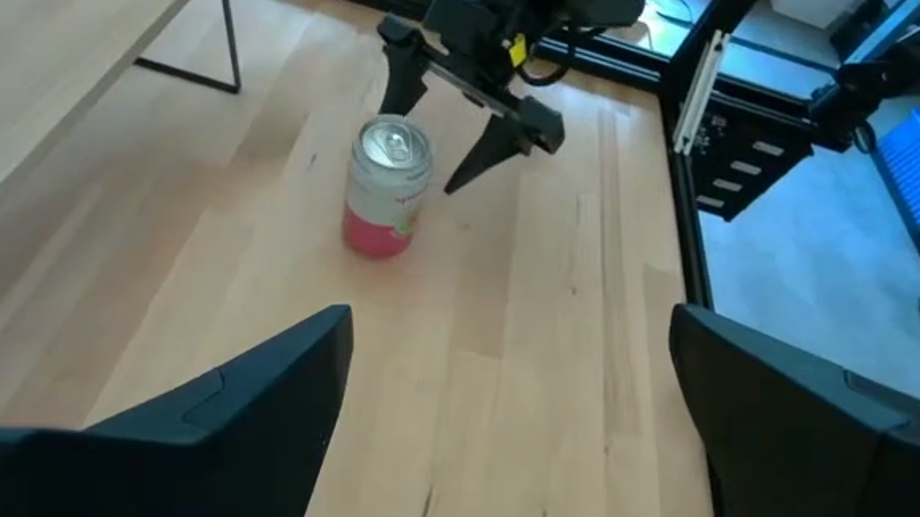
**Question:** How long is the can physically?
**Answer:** 12.4 cm

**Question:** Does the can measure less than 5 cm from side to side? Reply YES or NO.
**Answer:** NO

